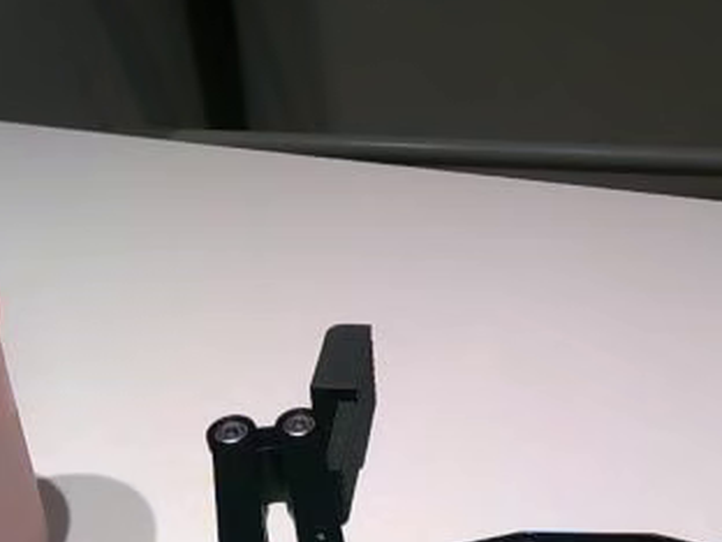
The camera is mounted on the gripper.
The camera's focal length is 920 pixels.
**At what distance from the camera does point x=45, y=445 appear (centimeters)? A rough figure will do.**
33 cm or so.

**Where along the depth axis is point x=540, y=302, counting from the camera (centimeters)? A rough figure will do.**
Roughly 37 cm.

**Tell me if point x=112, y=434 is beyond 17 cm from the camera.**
yes

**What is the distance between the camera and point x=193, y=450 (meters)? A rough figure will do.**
0.32 m, roughly.

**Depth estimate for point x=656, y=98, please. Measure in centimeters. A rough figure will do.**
Looks like 91 cm.

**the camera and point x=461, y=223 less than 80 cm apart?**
yes

